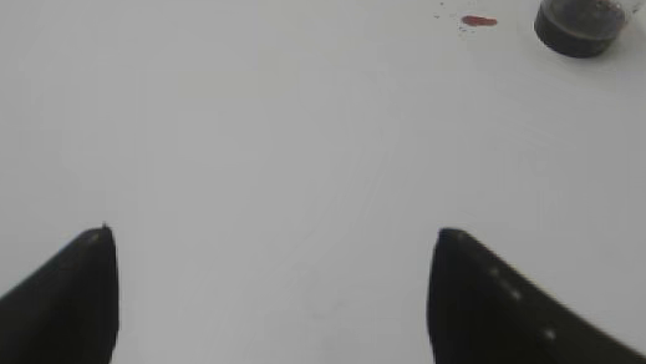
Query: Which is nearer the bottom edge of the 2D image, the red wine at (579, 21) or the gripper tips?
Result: The gripper tips are closer to the bottom edge than the red wine at (579, 21).
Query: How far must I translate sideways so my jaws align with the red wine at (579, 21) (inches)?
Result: From here, 8.0 inches right.
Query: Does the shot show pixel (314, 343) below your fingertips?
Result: Yes.
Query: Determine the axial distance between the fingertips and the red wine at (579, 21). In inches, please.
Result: That'd be 11.8 inches.
